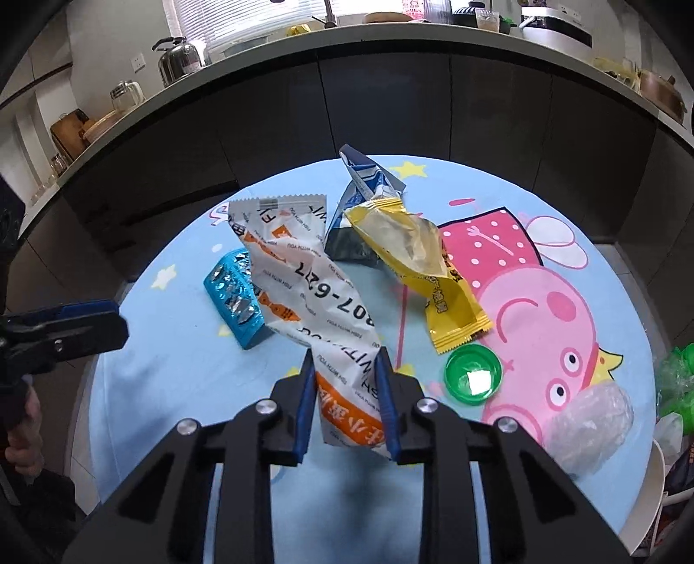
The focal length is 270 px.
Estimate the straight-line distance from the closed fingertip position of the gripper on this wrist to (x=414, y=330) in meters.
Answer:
0.066

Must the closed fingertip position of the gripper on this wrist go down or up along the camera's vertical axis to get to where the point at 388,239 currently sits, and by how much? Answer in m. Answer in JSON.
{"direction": "up", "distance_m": 0.067}

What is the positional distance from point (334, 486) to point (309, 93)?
0.781 m

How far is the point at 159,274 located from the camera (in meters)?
0.266

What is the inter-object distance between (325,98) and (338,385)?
729 millimetres

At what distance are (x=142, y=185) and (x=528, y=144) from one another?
138.7 cm

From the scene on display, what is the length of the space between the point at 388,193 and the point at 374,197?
0.040 ft

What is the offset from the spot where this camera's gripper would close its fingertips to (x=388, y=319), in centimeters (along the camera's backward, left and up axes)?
(-5.7, -2.8, 1.4)

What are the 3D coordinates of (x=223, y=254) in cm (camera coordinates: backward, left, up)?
(-26.5, 13.5, 3.7)

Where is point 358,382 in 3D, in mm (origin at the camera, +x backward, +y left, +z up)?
(-106, -4, -39)

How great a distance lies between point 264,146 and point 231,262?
62.5 centimetres

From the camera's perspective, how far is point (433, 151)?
0.688 metres

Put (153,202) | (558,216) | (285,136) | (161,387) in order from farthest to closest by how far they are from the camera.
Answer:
(153,202) > (285,136) > (558,216) > (161,387)

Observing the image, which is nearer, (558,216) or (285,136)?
(558,216)

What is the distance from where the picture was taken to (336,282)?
0.412 feet

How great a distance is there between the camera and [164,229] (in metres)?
0.940

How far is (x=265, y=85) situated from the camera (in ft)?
1.772

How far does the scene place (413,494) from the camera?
11.1cm

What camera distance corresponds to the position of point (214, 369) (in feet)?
0.592

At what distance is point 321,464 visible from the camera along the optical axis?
13.1cm

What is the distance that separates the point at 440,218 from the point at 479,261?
0.212 feet

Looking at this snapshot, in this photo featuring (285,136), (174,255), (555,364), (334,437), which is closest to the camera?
(334,437)

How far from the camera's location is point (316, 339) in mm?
119

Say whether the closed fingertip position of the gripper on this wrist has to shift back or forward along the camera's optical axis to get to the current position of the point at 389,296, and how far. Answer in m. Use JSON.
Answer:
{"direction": "forward", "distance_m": 0.070}

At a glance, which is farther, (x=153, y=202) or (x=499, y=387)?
(x=153, y=202)

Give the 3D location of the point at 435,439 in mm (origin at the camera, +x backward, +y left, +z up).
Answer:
(-63, -24, -42)

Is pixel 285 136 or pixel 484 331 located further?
pixel 285 136
